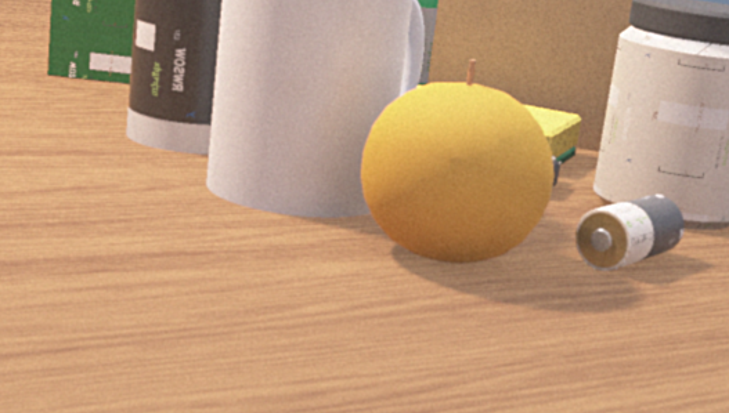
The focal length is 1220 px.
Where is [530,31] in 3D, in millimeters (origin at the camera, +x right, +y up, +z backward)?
(102, 108, -747)

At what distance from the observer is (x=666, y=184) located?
58.2cm

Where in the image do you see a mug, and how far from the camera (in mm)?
[307,71], 516 mm

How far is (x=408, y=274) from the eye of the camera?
472mm

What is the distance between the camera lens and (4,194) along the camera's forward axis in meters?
0.513

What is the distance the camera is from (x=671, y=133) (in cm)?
57.6

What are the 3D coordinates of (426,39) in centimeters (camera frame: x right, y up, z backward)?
(4.2, 11.3, -82.5)

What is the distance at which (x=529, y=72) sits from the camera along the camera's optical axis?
753mm

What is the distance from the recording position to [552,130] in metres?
0.666

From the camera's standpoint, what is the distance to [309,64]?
0.515m

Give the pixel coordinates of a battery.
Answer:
[628,232]

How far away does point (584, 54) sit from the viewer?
2.428 feet

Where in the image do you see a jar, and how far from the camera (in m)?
(689, 108), 0.571 m
